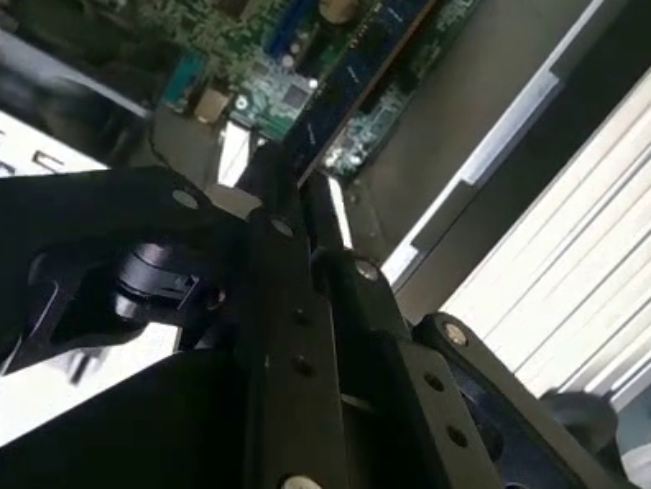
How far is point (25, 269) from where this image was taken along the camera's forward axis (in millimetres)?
77

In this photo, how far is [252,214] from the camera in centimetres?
12.0

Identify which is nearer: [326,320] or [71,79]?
[326,320]

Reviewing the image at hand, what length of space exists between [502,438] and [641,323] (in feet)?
1.44

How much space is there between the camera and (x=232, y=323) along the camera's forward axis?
0.10 metres

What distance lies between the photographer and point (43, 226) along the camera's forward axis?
0.09 meters

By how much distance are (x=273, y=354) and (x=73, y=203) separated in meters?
0.04

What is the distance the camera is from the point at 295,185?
14.9cm

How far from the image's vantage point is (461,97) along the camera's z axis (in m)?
0.32

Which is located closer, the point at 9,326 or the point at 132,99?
the point at 9,326

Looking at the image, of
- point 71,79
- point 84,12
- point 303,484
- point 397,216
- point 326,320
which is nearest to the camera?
point 303,484

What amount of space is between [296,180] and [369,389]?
66mm

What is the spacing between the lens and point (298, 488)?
0.07 m

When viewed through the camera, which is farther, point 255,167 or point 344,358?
point 255,167

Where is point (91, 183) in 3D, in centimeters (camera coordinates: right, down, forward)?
(-3.7, -1.0, 10.0)

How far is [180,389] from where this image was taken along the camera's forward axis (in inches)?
3.14

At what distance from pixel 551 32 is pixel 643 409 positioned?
2.407ft

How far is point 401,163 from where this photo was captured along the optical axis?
1.149 ft

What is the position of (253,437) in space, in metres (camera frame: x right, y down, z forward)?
(-0.008, 0.020, 0.069)

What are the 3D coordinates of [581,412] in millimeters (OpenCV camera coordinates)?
(194, 127, 522)

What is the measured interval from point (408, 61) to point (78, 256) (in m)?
0.30

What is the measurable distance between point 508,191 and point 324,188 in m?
0.10

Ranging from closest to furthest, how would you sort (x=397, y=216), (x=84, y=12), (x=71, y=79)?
1. (x=71, y=79)
2. (x=84, y=12)
3. (x=397, y=216)
